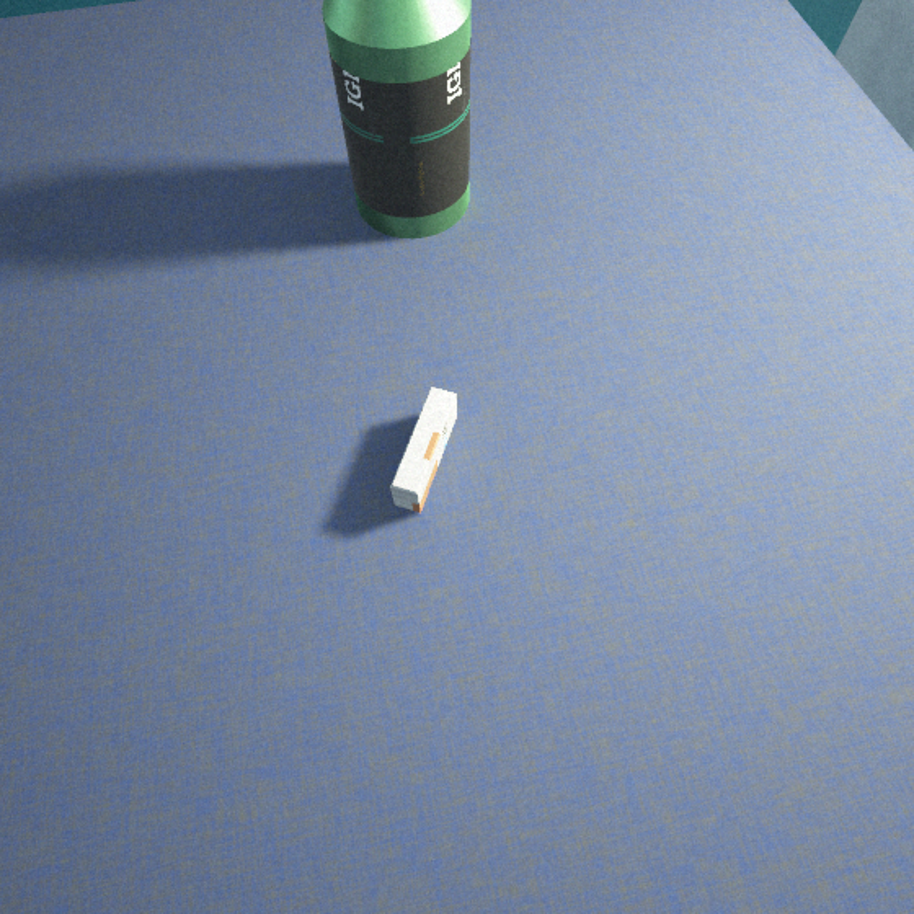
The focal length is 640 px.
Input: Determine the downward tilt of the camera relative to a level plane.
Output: 62°
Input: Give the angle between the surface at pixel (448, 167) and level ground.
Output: 90°
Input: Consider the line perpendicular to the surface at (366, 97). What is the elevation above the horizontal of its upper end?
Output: 0°
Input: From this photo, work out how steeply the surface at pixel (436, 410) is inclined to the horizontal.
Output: 1°
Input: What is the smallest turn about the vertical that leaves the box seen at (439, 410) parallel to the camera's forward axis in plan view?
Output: 19°
